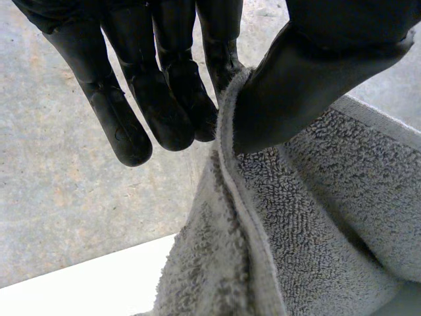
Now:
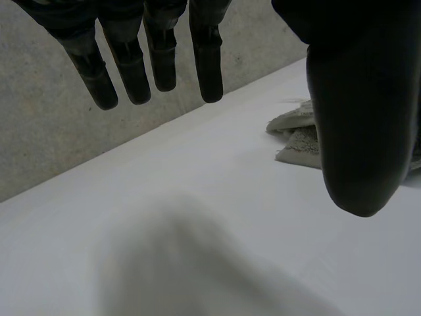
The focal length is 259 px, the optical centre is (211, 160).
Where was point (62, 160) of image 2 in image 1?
[73, 253]
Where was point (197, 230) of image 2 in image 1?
out of view
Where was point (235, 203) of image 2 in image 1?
out of view
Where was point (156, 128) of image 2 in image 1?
[171, 234]
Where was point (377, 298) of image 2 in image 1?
out of view
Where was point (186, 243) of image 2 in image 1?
out of view
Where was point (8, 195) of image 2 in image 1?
[9, 281]
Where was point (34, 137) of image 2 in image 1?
[55, 227]
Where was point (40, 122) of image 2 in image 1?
[65, 213]
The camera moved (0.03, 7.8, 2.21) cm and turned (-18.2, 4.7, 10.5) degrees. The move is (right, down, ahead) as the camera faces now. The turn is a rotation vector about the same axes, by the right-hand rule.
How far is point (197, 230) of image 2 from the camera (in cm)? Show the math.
In image 1: out of view, so can't triangulate
Estimated depth ≈ 27.6 cm
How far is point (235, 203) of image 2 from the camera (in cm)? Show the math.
In image 1: out of view, so can't triangulate
Estimated depth ≈ 29.6 cm
